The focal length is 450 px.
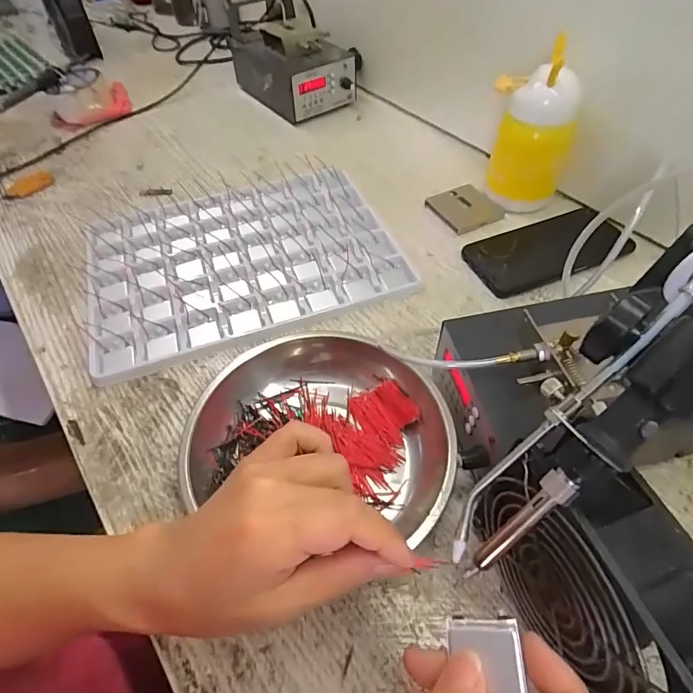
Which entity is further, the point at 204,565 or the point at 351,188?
the point at 351,188

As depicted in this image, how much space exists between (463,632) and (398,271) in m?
0.334

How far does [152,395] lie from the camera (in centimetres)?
38.3

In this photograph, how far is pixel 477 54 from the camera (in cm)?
76.9

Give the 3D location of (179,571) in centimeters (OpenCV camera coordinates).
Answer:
(-7.6, 10.2, 20.7)

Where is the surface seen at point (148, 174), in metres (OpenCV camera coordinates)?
(-0.264, -0.229, 0.598)

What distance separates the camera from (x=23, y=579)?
263mm

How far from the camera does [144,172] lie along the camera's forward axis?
598 mm

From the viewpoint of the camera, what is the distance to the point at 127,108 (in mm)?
695

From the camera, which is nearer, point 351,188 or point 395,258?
point 395,258

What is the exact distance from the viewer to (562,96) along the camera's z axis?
16.89 inches

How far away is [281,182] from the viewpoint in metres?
0.552

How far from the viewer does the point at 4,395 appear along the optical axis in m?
0.766

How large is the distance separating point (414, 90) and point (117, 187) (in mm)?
593

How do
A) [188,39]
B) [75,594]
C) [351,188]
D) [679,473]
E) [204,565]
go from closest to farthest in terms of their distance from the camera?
[204,565] → [75,594] → [679,473] → [351,188] → [188,39]

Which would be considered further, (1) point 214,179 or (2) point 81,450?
(1) point 214,179

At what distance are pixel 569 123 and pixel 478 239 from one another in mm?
136

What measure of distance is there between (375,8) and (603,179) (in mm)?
461

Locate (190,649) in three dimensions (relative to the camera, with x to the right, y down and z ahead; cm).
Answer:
(-9.3, 18.1, 27.2)

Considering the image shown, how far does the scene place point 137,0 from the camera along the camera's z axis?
104.2cm

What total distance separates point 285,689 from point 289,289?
31.4 cm

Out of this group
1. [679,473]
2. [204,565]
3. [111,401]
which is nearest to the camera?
[204,565]

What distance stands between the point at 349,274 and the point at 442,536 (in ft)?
0.846
